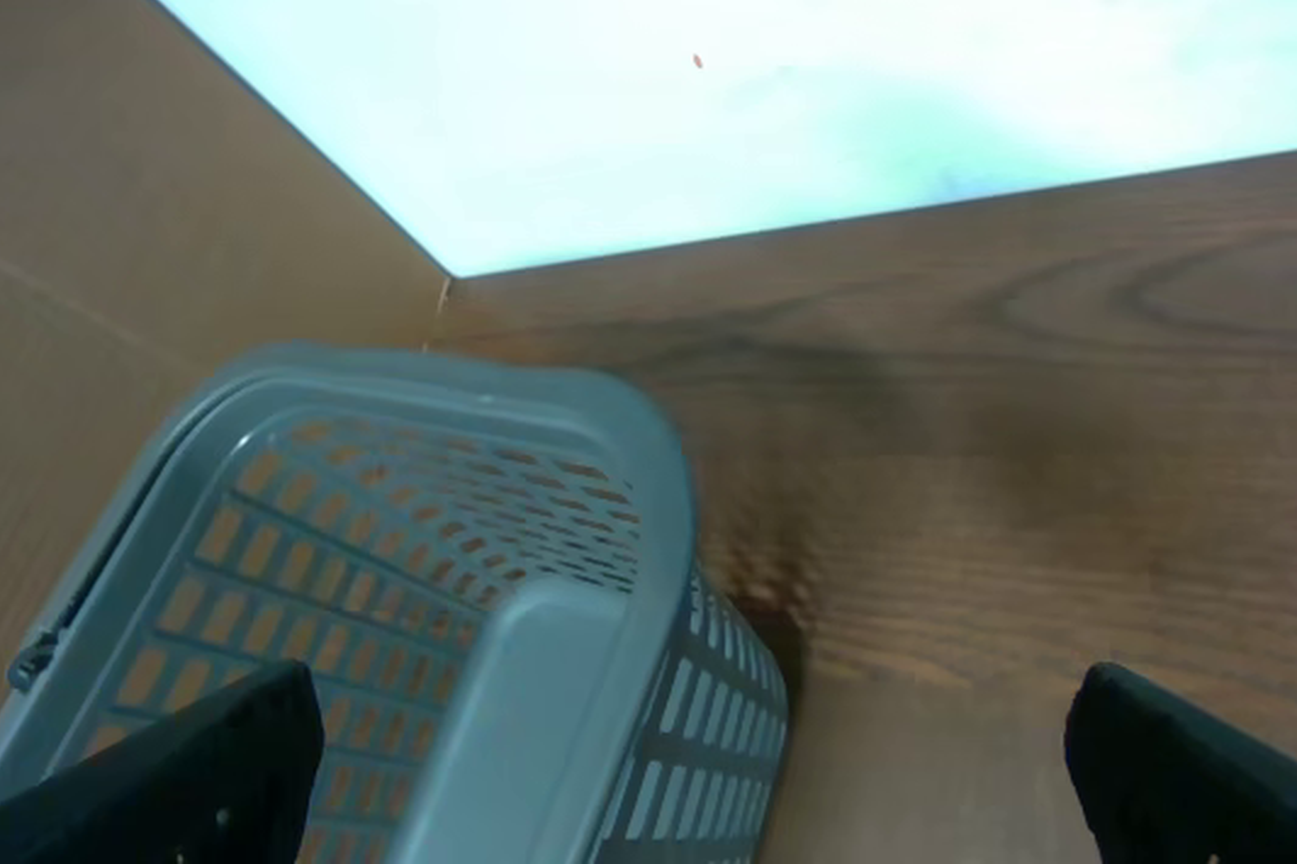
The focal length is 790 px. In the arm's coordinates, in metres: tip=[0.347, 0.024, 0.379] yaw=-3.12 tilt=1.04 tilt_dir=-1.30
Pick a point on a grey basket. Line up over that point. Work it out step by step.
Grey basket: pixel (392, 573)
Going straight down, the gripper lands at: (973, 849)
Error right in the image ≈ -0.305 m
Error up in the image ≈ 0.150 m
Image right, in the arm's axes = (cos(yaw), sin(yaw)) = (cos(-3.12), sin(-3.12)) = (-1.000, -0.022)
Image up, in the arm's axes = (-sin(yaw), cos(yaw)) = (0.022, -1.000)
Move = error right × image right + error up × image up = -0.305 × (-1.000, -0.022) + 0.150 × (0.022, -1.000) = (0.308, -0.143) m
Goal = tip + move = (0.347, 0.024) + (0.308, -0.143) = (0.655, -0.119) m
Length of the move = √(0.308² + (-0.143)²) = 0.340 m
Lined up to begin with (within 0.02 m)? 0.340 ≥ 0.02, so no
